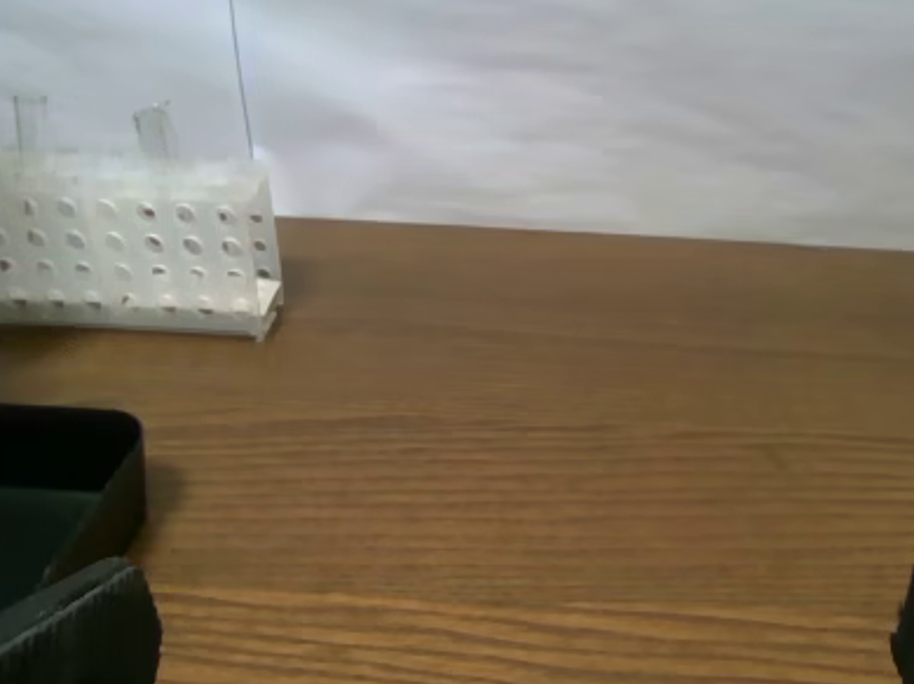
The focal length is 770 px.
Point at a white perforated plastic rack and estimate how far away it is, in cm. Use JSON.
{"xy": [101, 240], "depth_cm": 43.4}
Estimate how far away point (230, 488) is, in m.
0.356
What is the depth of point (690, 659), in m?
0.291
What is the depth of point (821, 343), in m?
0.497
